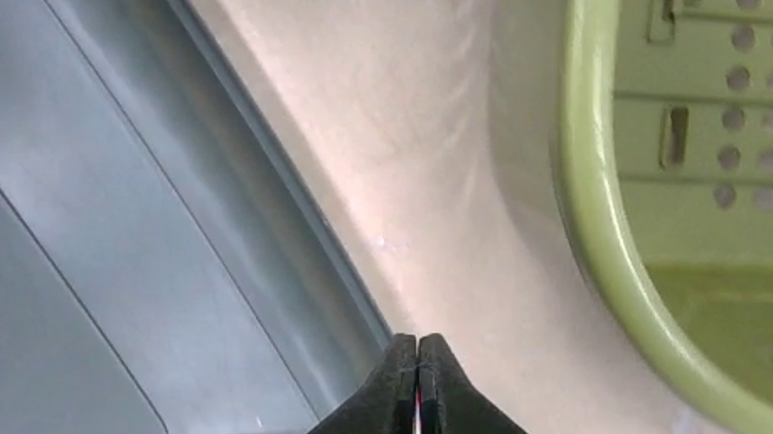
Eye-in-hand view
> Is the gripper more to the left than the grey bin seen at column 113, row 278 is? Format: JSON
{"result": false}
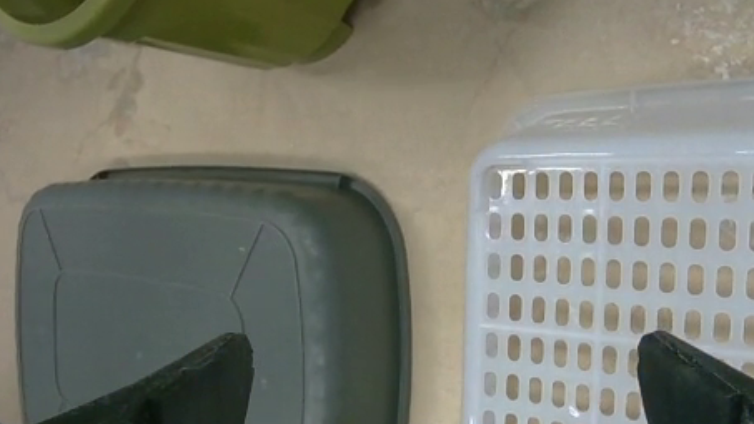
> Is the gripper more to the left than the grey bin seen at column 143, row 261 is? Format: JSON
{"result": false}
